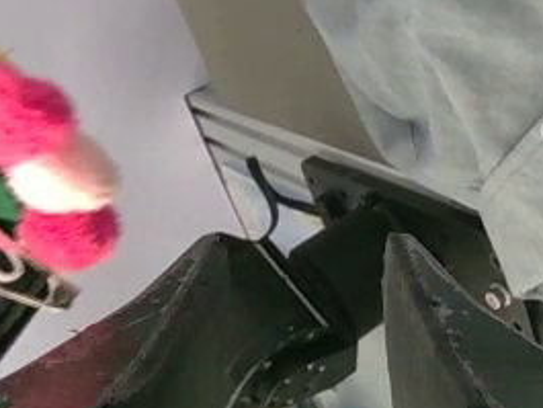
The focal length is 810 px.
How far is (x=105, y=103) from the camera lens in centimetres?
67.6

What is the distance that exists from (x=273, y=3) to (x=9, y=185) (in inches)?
14.30

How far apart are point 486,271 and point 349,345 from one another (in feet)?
0.258

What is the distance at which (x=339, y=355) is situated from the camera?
410mm

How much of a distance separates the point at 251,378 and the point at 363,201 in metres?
0.124

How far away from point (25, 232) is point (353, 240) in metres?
0.318

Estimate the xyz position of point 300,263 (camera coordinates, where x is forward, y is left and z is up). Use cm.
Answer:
(43.6, -1.6, -3.1)

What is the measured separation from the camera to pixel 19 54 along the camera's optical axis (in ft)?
2.080

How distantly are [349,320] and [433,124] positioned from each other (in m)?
0.122

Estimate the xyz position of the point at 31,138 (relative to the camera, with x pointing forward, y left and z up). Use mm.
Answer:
(113, 33, 9)

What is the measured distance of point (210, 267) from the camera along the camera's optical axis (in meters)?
0.125

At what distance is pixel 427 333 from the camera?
0.314 feet

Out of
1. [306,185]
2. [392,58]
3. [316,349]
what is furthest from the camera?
[306,185]

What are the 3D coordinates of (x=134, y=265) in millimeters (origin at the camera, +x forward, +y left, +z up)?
(731, 121, -53)

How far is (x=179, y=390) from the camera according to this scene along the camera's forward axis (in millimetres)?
94

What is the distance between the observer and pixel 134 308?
10.7cm

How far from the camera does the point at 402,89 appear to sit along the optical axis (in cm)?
36.4

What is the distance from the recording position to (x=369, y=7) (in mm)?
335

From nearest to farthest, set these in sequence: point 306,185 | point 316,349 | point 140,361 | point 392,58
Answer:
point 140,361
point 392,58
point 316,349
point 306,185

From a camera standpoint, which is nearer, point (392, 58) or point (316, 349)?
point (392, 58)

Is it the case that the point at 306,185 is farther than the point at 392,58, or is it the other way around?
the point at 306,185

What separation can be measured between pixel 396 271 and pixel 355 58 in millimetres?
254
